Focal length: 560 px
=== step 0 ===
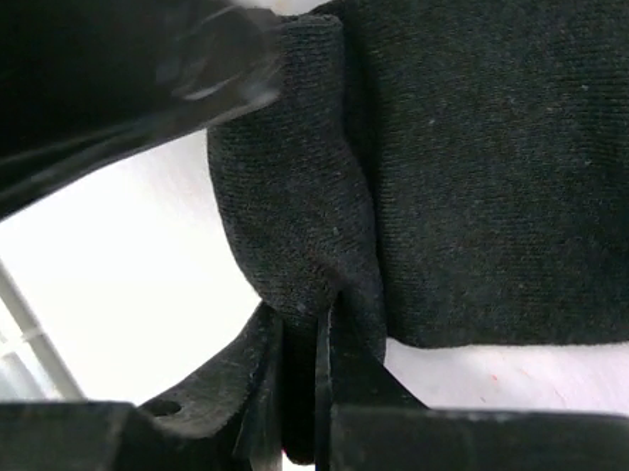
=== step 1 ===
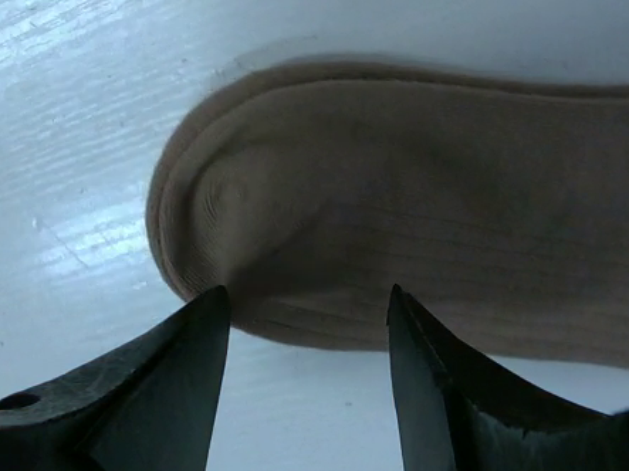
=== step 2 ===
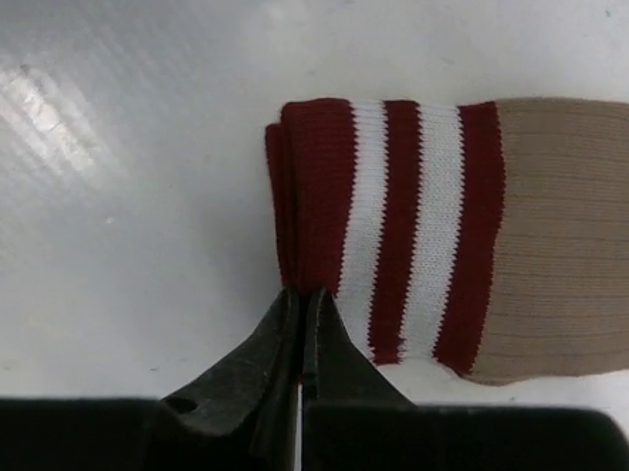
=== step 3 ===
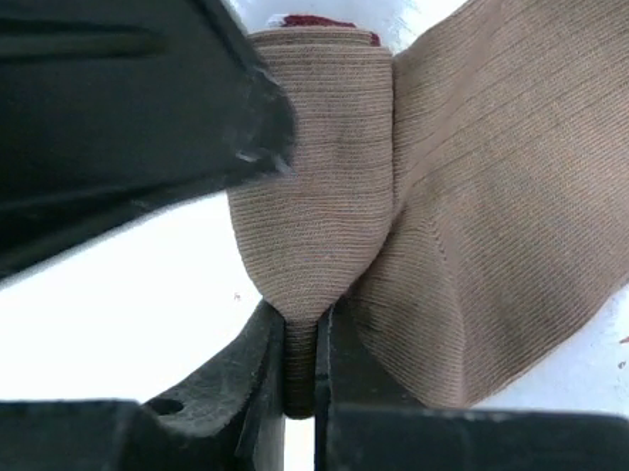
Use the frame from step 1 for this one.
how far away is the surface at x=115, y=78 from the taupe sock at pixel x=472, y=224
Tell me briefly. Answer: About 9.7 centimeters, straight-line.
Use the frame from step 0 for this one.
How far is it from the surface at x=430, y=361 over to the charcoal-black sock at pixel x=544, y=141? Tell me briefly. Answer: Best guess: 6.7 centimeters.
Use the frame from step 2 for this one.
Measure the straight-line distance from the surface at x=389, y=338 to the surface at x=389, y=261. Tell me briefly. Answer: roughly 2.3 centimeters
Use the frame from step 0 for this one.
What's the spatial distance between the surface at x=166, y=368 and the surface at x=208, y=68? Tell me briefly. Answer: Around 15.0 centimeters.
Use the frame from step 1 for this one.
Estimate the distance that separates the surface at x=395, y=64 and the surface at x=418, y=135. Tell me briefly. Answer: Looks like 1.8 centimeters.
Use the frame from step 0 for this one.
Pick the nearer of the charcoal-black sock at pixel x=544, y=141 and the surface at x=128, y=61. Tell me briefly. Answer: The surface at x=128, y=61 sits closer.
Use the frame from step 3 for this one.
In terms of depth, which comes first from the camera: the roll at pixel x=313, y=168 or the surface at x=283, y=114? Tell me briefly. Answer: The surface at x=283, y=114, it seems.
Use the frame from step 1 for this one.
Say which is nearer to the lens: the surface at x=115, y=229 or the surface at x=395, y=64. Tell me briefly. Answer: The surface at x=395, y=64, it seems.
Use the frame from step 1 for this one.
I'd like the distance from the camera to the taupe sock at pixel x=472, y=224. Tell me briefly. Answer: The depth is 14.1 centimeters.
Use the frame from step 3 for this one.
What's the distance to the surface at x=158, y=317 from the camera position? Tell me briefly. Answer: About 17.5 centimeters from the camera.
